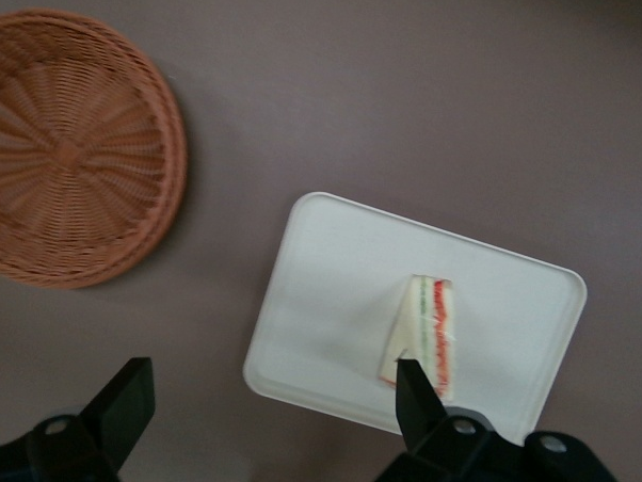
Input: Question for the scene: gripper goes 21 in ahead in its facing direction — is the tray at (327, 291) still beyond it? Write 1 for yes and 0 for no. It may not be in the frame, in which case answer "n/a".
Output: 0
